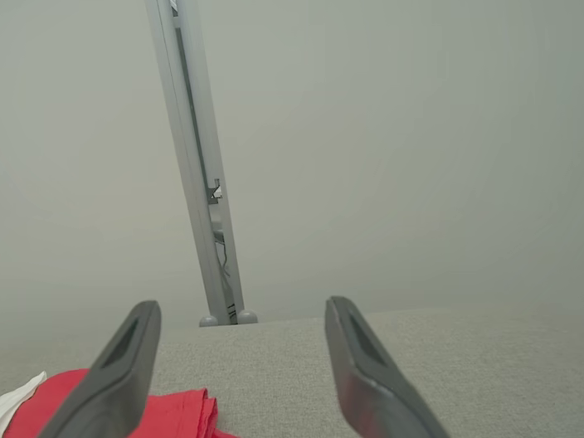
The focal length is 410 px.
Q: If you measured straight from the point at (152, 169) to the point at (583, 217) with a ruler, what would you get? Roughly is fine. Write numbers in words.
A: sixty-nine centimetres
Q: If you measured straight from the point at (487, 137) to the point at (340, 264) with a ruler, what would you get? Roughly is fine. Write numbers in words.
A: twenty-nine centimetres
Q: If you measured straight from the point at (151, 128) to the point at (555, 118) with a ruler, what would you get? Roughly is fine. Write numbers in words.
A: sixty-one centimetres
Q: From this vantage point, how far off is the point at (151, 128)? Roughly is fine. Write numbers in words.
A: sixty-seven centimetres
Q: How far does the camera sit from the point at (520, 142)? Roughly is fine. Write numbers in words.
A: sixty-seven centimetres
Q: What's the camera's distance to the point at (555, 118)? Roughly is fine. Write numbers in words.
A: sixty-seven centimetres
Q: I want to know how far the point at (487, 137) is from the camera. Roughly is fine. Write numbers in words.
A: sixty-seven centimetres
